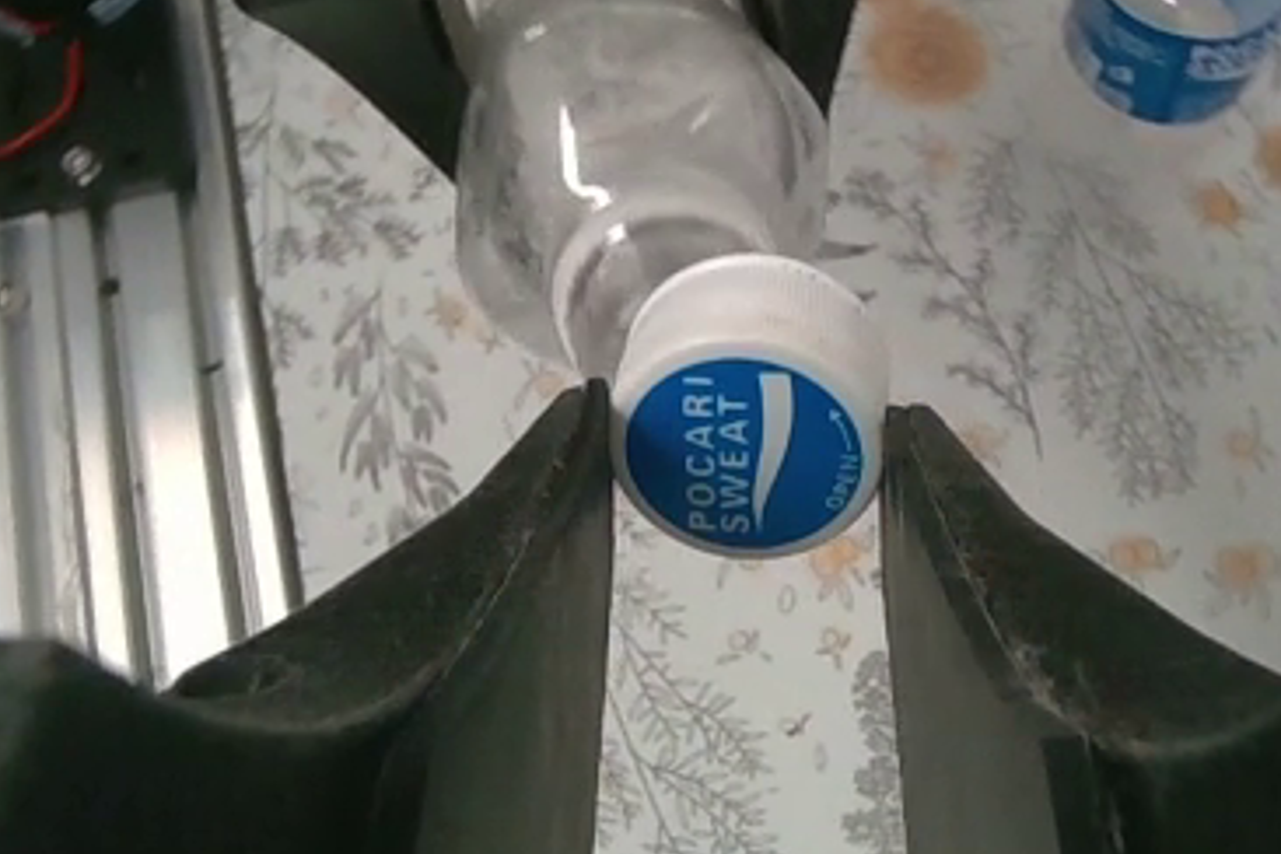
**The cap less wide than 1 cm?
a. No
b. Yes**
a.

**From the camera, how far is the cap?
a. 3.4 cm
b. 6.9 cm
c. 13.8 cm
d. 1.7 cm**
c.

